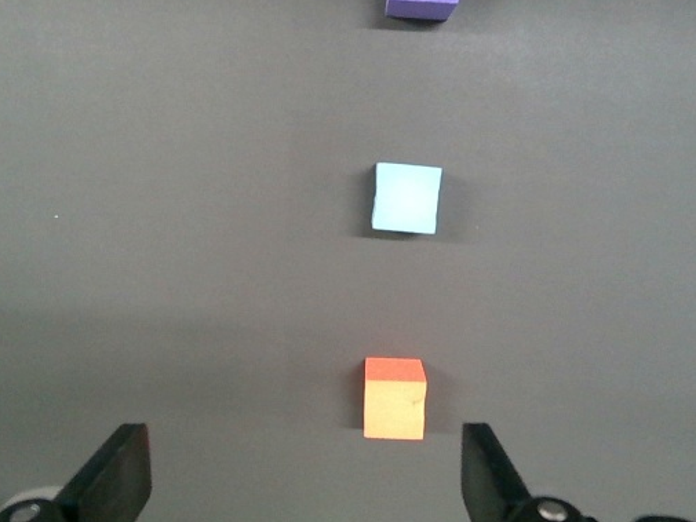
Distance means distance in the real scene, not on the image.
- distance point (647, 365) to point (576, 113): 28.2 cm
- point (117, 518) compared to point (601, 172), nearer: point (117, 518)
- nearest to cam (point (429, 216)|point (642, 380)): point (429, 216)
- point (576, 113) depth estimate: 53.9 cm
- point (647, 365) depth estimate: 58.6 cm
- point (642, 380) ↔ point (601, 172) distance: 23.3 cm
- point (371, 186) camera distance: 55.7 cm
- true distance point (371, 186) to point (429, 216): 8.5 cm
